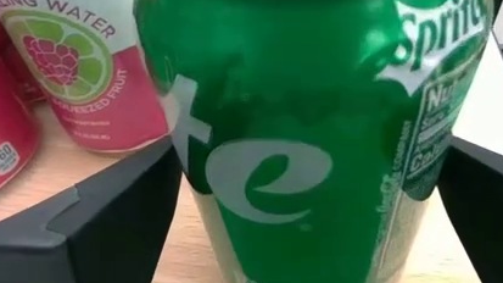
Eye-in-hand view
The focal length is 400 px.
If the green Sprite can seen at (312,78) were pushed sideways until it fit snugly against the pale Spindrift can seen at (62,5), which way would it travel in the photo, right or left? left
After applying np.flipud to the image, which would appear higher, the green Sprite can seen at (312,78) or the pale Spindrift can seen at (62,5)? the green Sprite can
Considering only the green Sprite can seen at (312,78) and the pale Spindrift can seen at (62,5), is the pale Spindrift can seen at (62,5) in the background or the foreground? the background
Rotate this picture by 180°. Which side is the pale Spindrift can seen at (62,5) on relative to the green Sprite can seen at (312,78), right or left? right
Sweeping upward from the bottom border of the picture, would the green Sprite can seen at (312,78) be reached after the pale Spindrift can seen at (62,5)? no
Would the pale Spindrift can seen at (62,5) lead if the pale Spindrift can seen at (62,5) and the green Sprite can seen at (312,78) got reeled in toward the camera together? no
